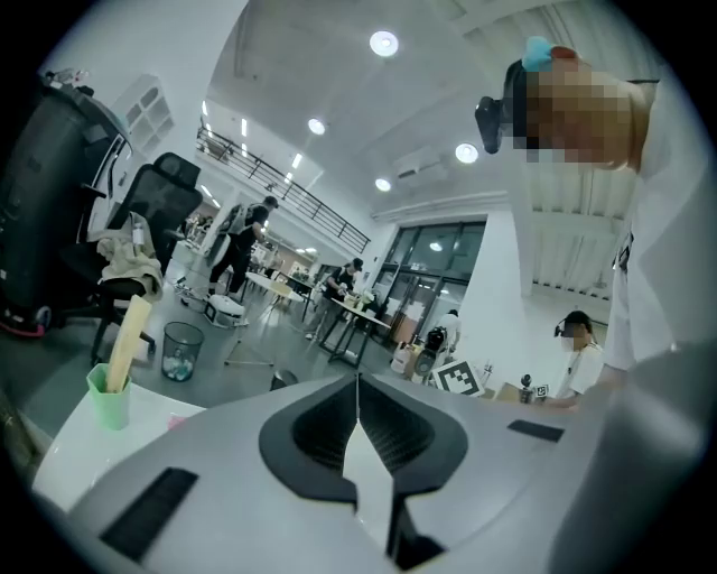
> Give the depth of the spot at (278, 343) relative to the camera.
1.87 meters
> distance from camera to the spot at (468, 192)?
4.00 meters
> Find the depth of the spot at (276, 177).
5.09 meters
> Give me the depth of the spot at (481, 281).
3.37 meters
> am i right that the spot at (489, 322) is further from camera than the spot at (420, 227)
No
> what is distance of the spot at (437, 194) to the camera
4.85 meters
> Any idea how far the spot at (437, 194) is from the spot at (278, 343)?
6.01 meters
